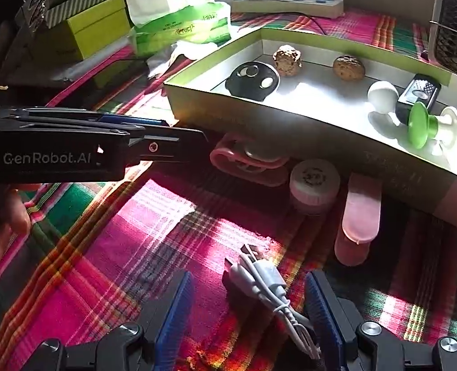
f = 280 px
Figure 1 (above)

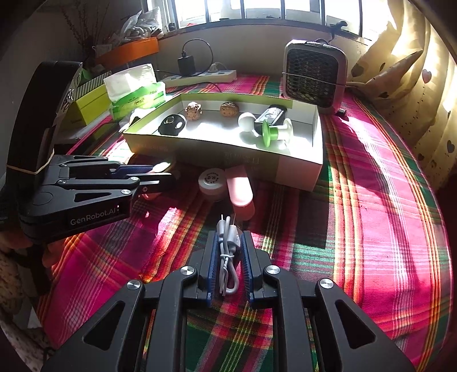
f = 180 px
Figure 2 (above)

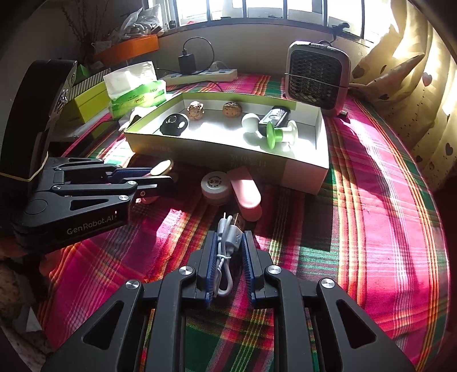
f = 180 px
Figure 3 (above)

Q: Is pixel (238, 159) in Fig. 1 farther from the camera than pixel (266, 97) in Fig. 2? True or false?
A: false
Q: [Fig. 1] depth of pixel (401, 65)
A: 20.0 cm
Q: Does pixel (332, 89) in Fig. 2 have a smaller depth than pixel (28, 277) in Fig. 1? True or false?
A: false
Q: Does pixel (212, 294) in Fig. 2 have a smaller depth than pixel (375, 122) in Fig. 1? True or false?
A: true
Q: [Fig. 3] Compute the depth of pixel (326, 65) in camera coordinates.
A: 19.5 cm
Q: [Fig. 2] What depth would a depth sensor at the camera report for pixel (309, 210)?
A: 14.4 cm
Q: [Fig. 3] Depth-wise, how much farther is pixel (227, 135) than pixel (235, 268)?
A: 10.6 cm
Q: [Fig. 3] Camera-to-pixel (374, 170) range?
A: 17.2 cm
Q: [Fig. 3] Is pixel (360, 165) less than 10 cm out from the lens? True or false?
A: false
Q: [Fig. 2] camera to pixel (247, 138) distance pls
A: 21.9 cm
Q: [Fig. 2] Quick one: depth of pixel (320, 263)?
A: 11.2 cm
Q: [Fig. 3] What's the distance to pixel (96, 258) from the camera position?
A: 12.5 cm
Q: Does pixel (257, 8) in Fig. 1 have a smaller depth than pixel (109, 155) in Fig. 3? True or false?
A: false
